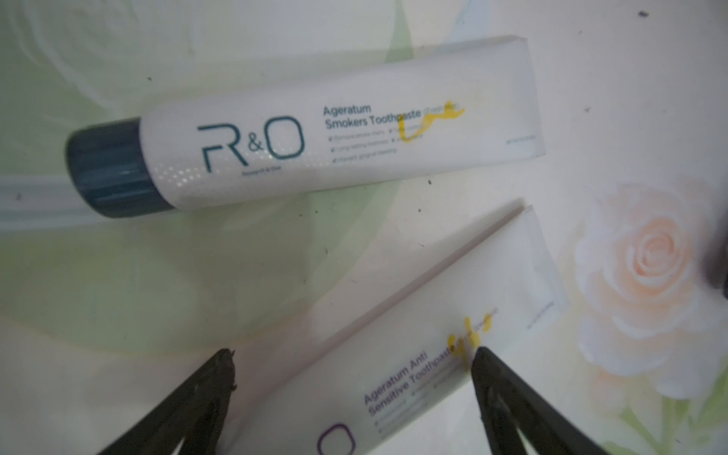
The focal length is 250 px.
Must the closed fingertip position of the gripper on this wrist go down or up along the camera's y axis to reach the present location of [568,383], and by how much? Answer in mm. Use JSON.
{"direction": "down", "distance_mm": 20}

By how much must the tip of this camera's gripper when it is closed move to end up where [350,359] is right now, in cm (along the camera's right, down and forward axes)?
(-0.4, -0.1, 0.3)

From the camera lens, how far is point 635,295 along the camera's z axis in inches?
4.76

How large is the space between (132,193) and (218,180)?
2.5cm

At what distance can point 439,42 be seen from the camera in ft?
0.35

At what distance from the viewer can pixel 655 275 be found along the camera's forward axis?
0.402 feet

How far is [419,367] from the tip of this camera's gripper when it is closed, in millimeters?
23

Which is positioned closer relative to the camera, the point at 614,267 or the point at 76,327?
the point at 76,327

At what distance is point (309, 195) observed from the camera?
0.334ft

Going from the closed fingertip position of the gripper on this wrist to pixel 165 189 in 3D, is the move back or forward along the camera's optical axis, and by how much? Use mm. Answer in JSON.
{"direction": "back", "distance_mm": 18}

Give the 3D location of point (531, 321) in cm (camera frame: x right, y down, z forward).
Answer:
(7.5, 4.0, 11.1)

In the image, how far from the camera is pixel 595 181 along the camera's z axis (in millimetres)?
118

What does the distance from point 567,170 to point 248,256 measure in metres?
0.14

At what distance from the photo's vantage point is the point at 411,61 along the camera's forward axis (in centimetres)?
9.7

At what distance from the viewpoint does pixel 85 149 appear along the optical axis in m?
0.07

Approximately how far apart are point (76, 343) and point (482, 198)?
0.546 feet

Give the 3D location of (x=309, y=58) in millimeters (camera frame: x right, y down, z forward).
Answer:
(-19, -61, 101)

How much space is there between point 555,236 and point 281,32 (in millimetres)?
142

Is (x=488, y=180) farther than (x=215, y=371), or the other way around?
(x=488, y=180)

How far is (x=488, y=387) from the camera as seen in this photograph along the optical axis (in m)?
0.09

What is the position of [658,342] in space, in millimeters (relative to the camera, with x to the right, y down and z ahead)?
(146, 55, 124)

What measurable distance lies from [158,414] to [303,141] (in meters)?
0.08

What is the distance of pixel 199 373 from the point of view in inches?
3.14

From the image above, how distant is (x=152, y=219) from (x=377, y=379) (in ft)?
0.33

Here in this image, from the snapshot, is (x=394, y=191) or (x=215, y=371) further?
(x=394, y=191)
